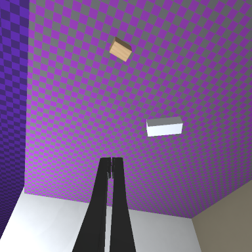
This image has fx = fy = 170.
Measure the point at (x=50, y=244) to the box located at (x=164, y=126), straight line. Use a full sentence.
The segment joining the point at (x=50, y=244) and the box located at (x=164, y=126) has a length of 56.5 cm.
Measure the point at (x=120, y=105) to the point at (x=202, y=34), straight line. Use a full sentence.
The segment joining the point at (x=120, y=105) and the point at (x=202, y=34) has a length of 21.7 cm.
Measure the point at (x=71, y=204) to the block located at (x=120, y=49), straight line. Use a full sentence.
The segment joining the point at (x=71, y=204) and the block located at (x=120, y=49) has a length of 65.1 cm.
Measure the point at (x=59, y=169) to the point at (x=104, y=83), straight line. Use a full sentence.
The segment joining the point at (x=59, y=169) and the point at (x=104, y=83) has a length of 36.1 cm.
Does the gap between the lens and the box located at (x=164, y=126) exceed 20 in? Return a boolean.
False
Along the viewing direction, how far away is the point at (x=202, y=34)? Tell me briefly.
The depth of the point at (x=202, y=34) is 32.2 cm.
